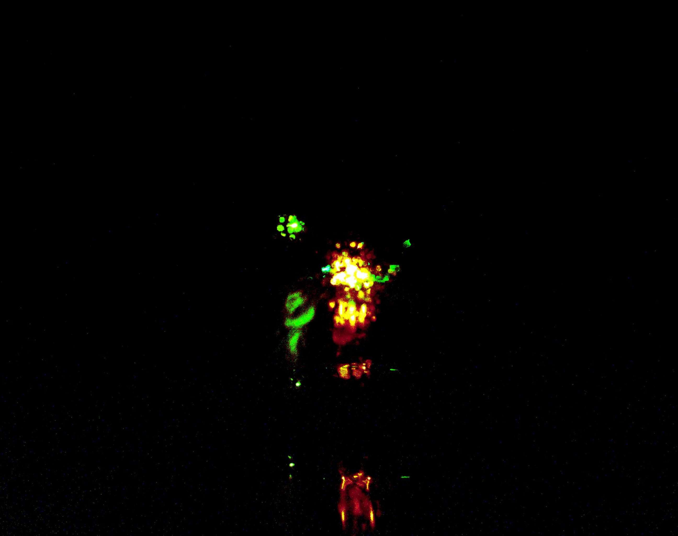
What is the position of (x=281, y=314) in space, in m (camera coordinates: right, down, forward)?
(-2.07, 1.58, 8.46)

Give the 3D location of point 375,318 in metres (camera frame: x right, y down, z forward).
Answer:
(0.94, 1.52, 7.54)

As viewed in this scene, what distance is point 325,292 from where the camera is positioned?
1527 centimetres

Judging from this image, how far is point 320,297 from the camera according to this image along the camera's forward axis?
12.8m

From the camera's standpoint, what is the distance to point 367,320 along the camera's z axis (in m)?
7.01

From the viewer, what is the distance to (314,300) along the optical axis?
1182cm

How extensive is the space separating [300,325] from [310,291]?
383 inches

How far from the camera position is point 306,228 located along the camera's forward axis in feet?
96.5

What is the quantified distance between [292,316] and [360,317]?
2.11 meters

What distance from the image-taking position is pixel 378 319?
24.1 ft

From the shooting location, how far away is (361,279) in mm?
15561

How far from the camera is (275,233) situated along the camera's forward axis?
80.3 ft

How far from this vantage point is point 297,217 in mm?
25476

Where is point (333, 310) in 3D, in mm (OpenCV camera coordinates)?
(-350, 1523, 8857)
